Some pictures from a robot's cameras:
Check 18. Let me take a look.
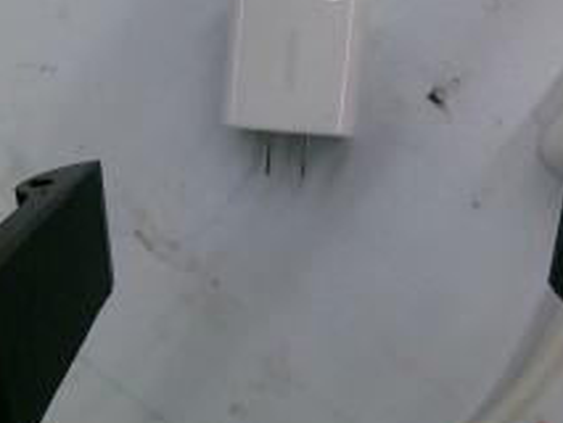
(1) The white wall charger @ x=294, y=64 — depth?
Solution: About 7.5 inches.
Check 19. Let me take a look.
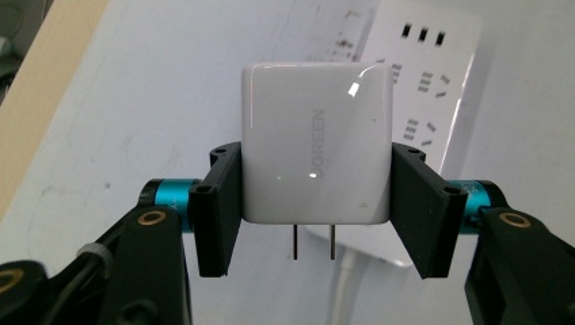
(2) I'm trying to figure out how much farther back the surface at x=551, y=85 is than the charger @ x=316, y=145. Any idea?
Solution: About 6.4 inches.
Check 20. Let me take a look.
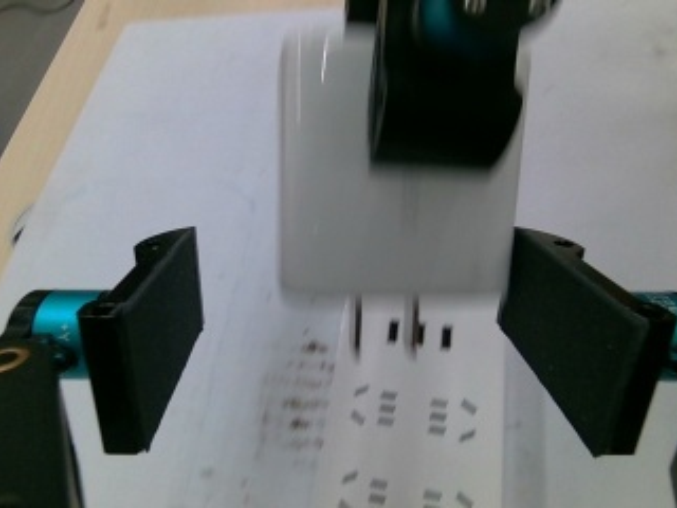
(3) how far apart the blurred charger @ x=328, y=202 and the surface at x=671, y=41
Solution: About 13.9 inches.
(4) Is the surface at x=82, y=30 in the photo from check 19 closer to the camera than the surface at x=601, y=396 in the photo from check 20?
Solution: No.
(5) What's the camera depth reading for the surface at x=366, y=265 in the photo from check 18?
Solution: About 8.7 inches.
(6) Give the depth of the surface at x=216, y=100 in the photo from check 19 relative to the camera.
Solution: About 11.4 inches.
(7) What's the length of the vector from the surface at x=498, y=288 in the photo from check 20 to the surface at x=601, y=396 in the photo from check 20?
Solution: About 1.6 inches.
